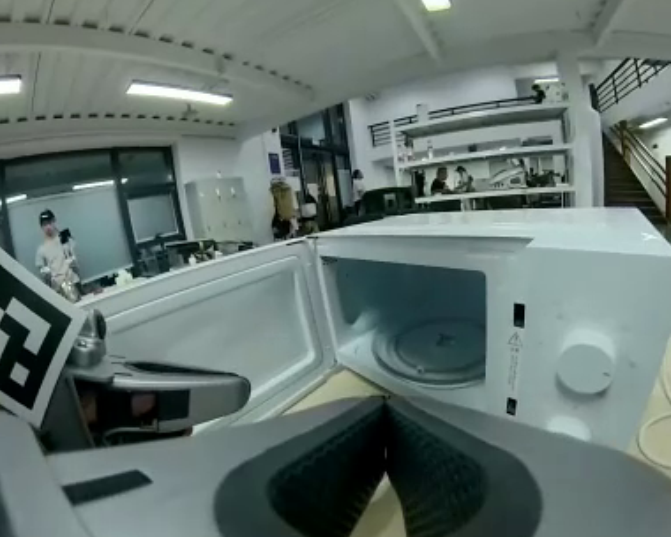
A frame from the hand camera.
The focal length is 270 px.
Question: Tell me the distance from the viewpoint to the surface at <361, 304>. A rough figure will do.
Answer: It's roughly 0.52 metres from the lens.

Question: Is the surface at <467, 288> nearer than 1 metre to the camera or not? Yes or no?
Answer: yes

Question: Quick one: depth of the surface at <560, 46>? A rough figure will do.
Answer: Maybe 1.80 metres.

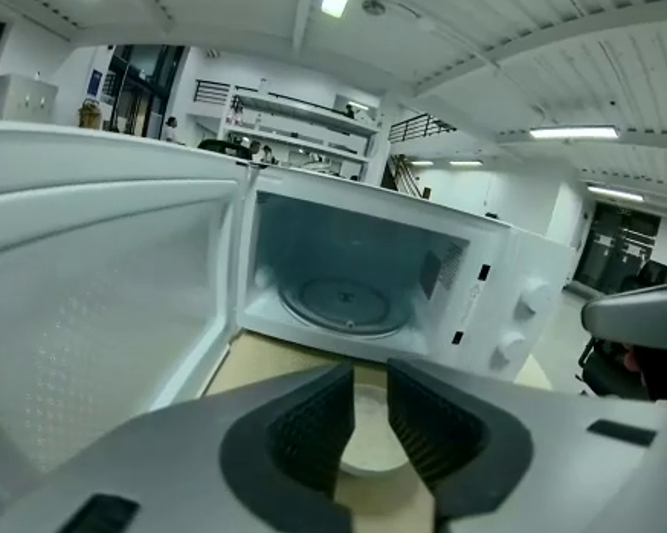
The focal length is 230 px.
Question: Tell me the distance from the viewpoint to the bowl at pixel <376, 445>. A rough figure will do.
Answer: It's roughly 0.19 metres from the lens.

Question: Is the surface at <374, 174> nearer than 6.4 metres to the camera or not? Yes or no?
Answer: yes

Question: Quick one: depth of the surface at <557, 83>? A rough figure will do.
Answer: Maybe 1.40 metres.

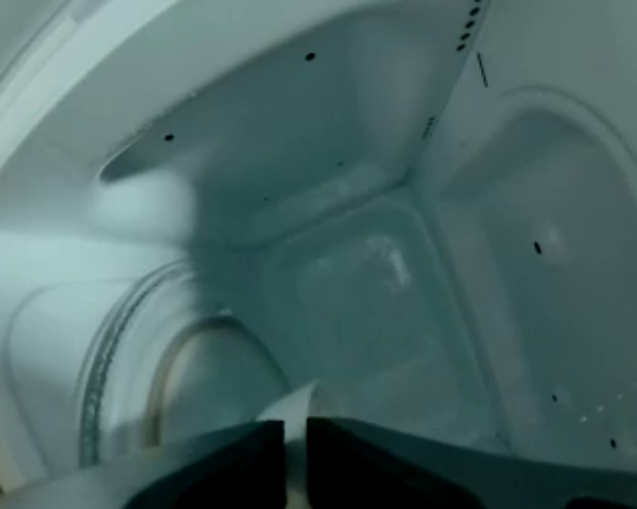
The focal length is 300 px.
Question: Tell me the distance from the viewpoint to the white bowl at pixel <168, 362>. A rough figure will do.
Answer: It's roughly 0.13 metres from the lens.

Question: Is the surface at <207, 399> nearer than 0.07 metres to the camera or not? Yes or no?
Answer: no

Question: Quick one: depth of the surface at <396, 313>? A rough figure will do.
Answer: Maybe 0.26 metres.

